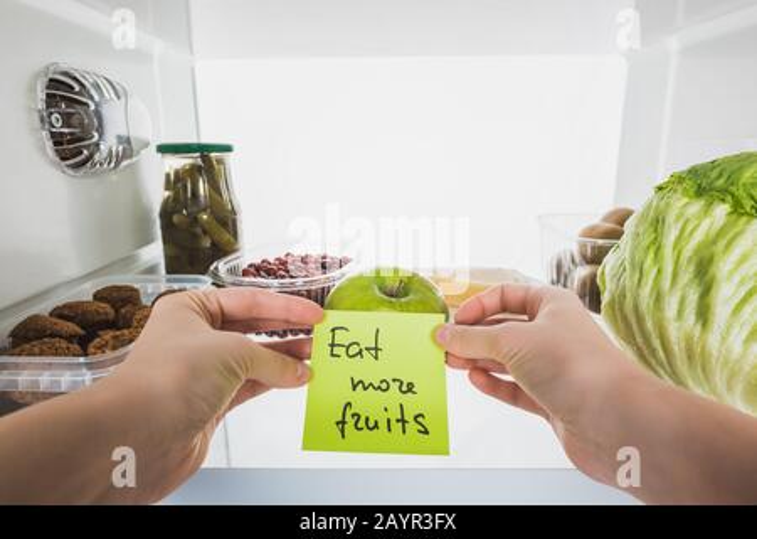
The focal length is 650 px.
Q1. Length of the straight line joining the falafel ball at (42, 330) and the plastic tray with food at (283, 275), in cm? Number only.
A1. 18.3

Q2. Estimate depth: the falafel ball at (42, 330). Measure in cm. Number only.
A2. 48.1

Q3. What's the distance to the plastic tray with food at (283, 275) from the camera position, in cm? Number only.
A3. 53.3

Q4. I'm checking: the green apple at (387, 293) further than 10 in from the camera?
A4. yes

